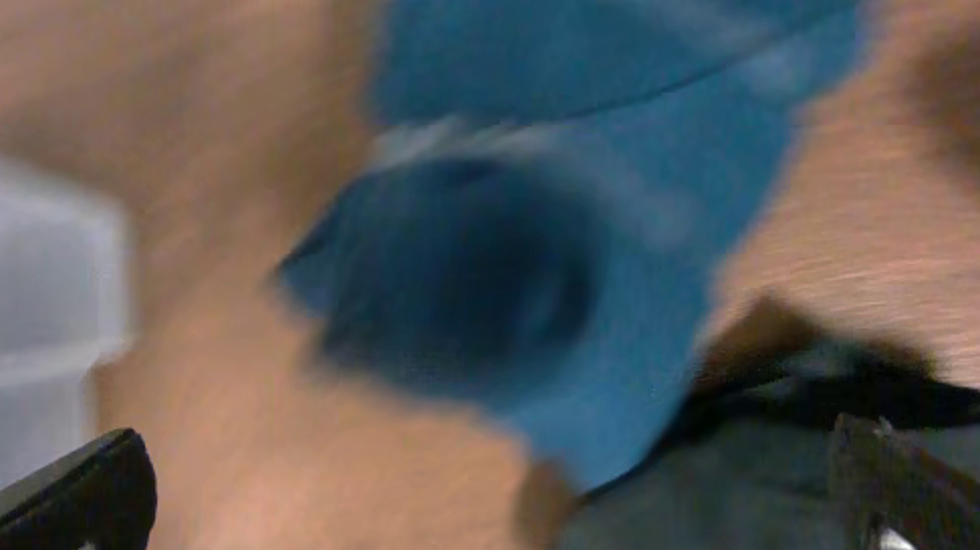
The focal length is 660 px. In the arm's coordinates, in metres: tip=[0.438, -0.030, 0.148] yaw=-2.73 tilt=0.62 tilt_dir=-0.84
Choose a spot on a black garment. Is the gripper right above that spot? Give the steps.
Black garment: pixel (716, 520)
Where the gripper would land: (553, 383)
Gap right in the image ≈ 0.051 m
Gap up in the image ≈ -0.036 m
Image right, in the arm's axes = (cos(yaw), sin(yaw)) = (cos(-2.73), sin(-2.73)) = (-0.916, -0.400)
Image up, in the arm's axes = (-sin(yaw), cos(yaw)) = (0.400, -0.916)
Move = gap right * image right + gap up * image up = 0.051 * (-0.916, -0.400) + (-0.036) * (0.400, -0.916) = (-0.061, 0.013) m
Target = tip + move = (0.438, -0.030) + (-0.061, 0.013) = (0.377, -0.017) m
Distance to move = sqrt((-0.061)^2 + 0.013^2) = 0.062 m
Lined up (within 0.02 m)? 0.062 >= 0.02, so no
